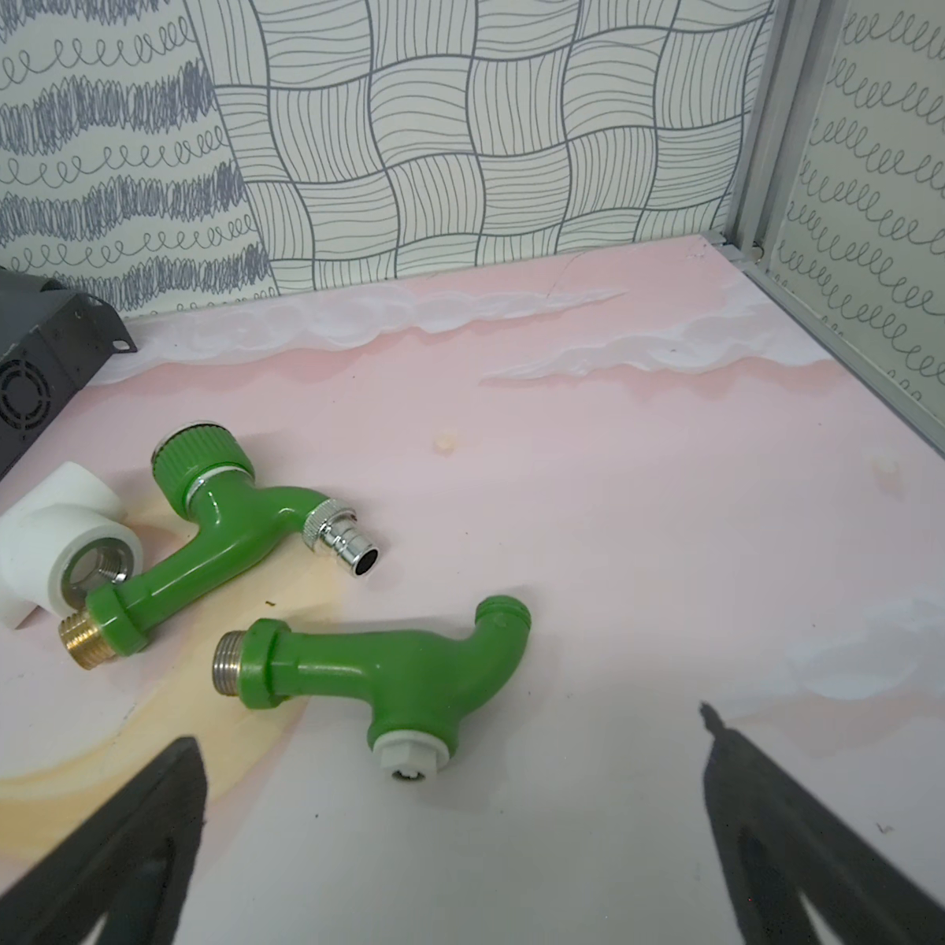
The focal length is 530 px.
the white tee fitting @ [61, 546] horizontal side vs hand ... left
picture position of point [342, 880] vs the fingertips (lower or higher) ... lower
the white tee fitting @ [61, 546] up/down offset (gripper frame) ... down by 1.0 inches
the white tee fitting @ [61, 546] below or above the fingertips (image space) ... above
